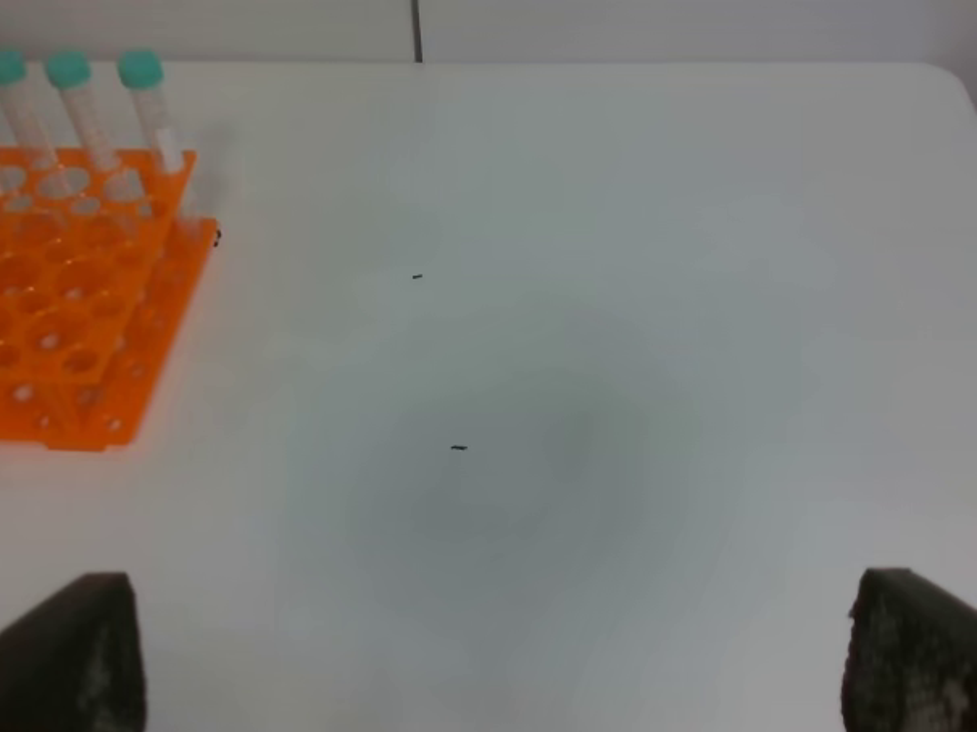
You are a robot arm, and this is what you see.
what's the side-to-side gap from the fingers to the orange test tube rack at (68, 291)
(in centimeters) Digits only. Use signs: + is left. 19.5
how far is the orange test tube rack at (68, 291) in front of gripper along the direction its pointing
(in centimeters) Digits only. 36.7
